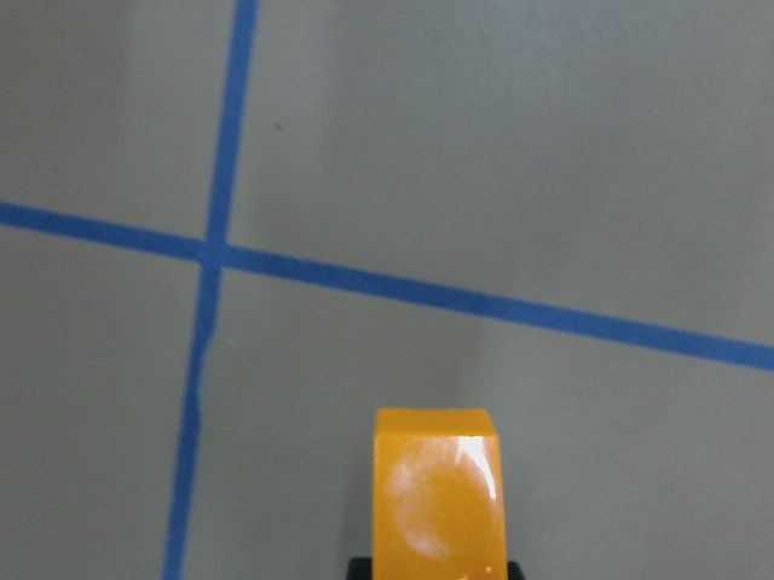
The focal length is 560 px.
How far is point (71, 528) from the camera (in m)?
0.268
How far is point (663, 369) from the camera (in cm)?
24.1
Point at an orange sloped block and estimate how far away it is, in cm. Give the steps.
Pixel: (439, 514)
Edge pixels: (374, 494), (502, 494)
Span in the image = 502 - 374 = 128 px
Physical span ≈ 3.1 cm
Distance = focal length * physical span / span in the image = 560 * 3.1 / 128 = 13.6 cm
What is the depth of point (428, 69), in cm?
23.6
